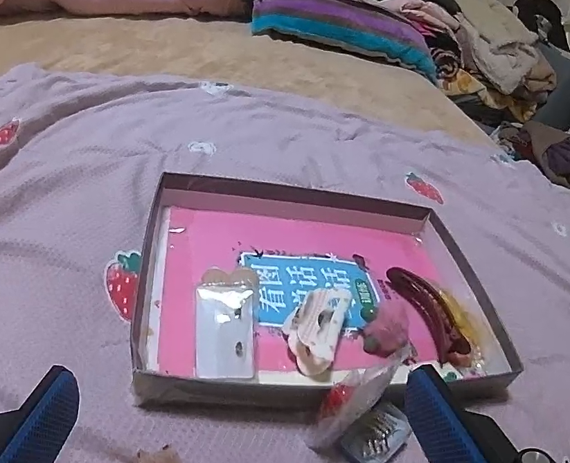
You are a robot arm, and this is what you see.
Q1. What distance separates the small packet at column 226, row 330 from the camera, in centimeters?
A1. around 28.6cm

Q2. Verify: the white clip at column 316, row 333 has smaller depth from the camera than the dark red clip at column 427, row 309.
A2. yes

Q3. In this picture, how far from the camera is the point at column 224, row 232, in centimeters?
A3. around 40.6cm

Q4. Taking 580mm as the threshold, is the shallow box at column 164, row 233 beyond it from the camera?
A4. no

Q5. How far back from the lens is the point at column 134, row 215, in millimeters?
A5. around 385mm

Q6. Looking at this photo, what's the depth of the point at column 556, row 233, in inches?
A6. around 24.0in

